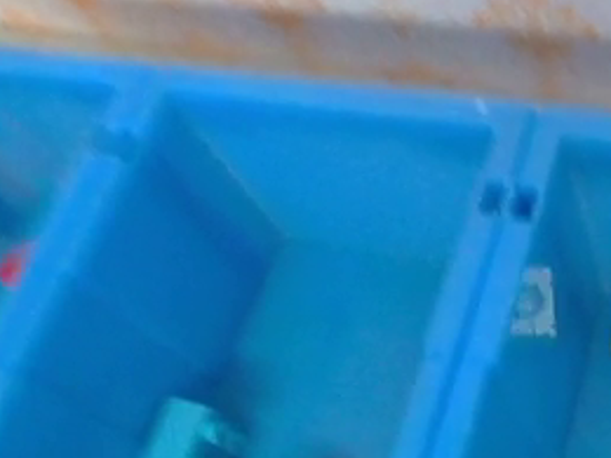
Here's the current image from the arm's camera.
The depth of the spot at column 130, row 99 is 358 millimeters.
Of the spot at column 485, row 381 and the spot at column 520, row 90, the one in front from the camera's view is the spot at column 485, row 381.
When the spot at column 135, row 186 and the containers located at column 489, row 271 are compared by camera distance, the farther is the spot at column 135, row 186.
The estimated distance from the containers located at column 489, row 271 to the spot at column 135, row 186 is 145 millimeters.
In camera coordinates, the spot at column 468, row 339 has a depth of 258 millimeters.
